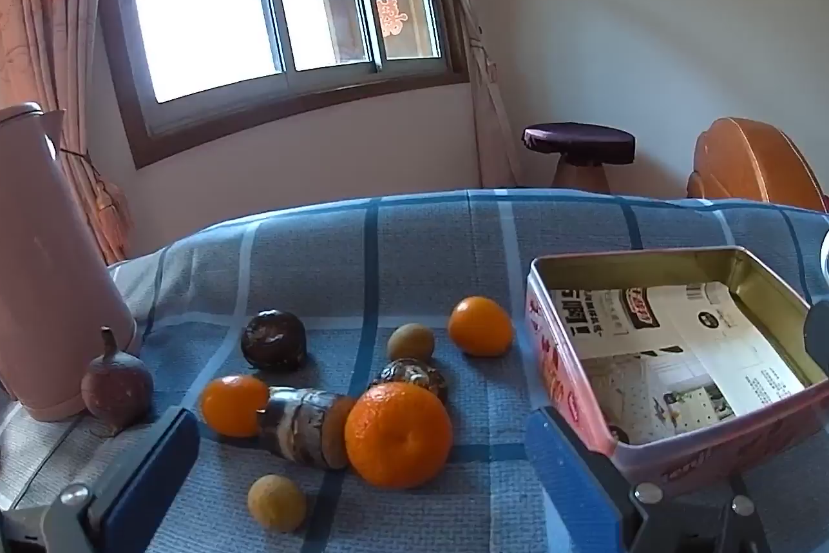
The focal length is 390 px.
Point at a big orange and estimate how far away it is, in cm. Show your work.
Pixel: (398, 434)
Opposite edges: (344, 435), (451, 435)
Apparent span = 451 - 344 = 107 px
True span ≈ 4.6 cm
Depth = focal length * true span / apparent span = 390 * 4.6 / 107 = 16.8 cm
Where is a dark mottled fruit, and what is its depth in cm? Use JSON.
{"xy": [115, 381], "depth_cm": 20.8}
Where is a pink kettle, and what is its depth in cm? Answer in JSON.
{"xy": [33, 285], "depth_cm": 21.0}
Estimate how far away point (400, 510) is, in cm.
15.7
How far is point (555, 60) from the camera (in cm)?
183.7
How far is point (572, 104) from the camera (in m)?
1.918
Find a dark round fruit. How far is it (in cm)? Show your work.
Pixel: (273, 341)
Opposite edges: (241, 340), (306, 340)
Apparent span = 306 - 241 = 65 px
True span ≈ 4.3 cm
Depth = focal length * true span / apparent span = 390 * 4.3 / 65 = 25.8 cm
